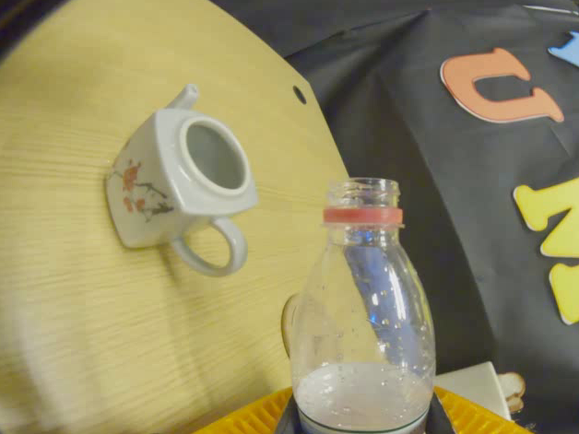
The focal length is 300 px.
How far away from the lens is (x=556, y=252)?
1.461 feet

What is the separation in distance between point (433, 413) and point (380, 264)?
79 millimetres

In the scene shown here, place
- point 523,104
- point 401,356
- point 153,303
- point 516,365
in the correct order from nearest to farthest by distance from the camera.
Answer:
point 401,356
point 153,303
point 516,365
point 523,104

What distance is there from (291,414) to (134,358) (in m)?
0.08

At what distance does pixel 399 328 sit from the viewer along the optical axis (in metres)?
0.09

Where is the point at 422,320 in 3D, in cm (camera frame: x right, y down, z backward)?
(4.8, 4.3, -9.5)

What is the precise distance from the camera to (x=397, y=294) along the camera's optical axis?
0.314 feet

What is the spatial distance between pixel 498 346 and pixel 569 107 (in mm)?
776

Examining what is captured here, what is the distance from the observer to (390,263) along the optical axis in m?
0.10

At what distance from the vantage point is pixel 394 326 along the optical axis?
3.59 inches

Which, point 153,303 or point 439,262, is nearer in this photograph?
point 153,303

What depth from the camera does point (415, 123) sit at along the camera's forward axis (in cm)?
66.9

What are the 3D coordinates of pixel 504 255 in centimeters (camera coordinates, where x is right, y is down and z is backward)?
(45.3, 8.2, -50.5)

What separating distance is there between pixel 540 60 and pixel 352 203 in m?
1.04

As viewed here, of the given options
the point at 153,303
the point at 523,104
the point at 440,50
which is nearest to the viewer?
the point at 153,303

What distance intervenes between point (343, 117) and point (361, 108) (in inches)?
2.30

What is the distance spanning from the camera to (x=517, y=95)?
0.57 m

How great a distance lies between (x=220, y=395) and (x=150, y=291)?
7.4 centimetres

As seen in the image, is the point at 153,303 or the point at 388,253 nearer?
the point at 388,253

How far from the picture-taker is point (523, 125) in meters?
0.55

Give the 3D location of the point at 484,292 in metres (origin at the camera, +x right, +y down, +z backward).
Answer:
(0.409, 0.175, -0.509)

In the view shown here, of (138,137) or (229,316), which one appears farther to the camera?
(229,316)

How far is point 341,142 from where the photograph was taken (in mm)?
758
